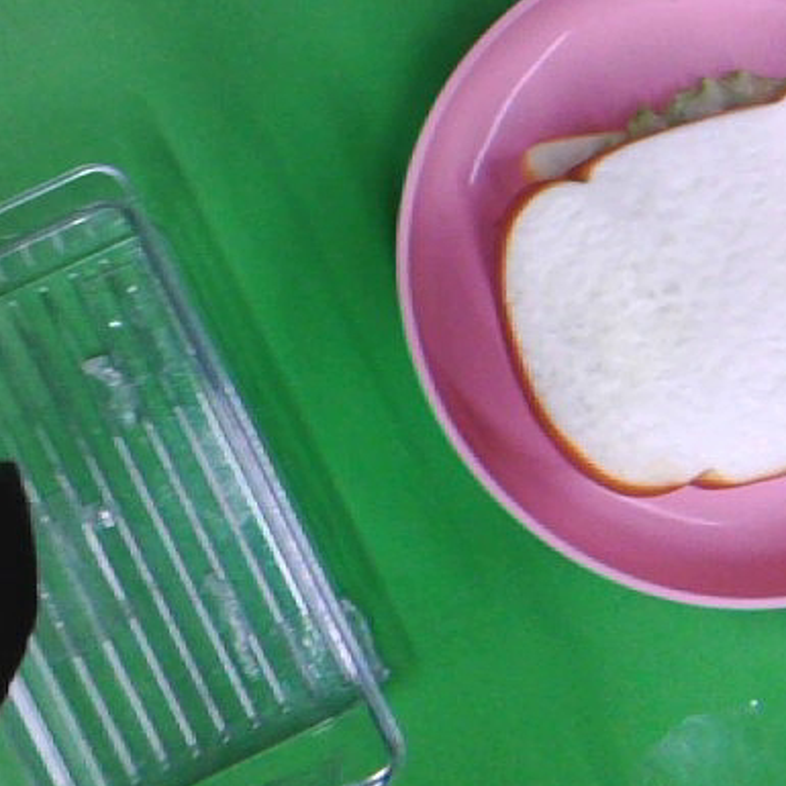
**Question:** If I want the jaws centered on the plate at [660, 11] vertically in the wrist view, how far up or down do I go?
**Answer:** 32 millimetres up relative to the gripper axis.

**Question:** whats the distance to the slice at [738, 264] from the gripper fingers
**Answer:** Estimated at 206 millimetres.

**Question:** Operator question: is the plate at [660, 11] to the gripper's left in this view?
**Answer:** No.

